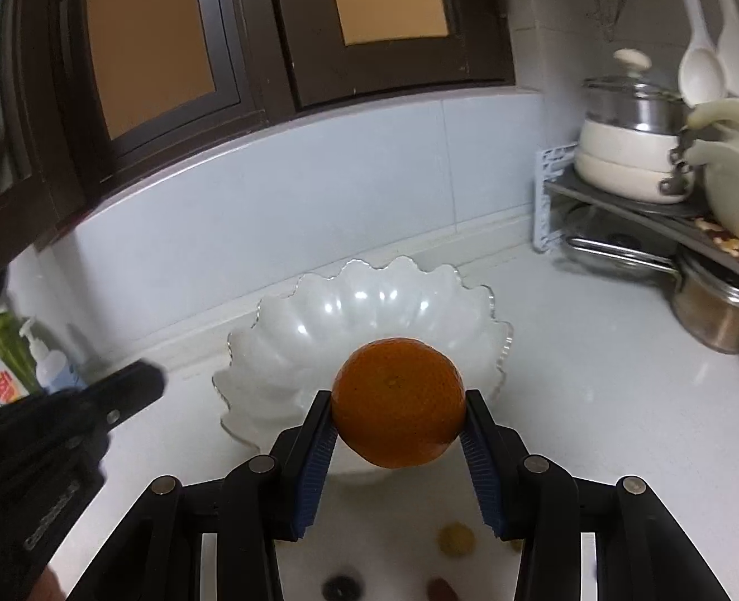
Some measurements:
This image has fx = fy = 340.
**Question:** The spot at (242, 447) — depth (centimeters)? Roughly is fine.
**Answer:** I'd estimate 32 centimeters.

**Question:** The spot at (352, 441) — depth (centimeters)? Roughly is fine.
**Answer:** I'd estimate 10 centimeters.

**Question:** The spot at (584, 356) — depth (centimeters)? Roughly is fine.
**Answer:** I'd estimate 31 centimeters.

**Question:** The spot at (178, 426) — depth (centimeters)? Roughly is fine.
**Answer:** I'd estimate 35 centimeters.

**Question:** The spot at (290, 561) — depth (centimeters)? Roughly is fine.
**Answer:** I'd estimate 21 centimeters.

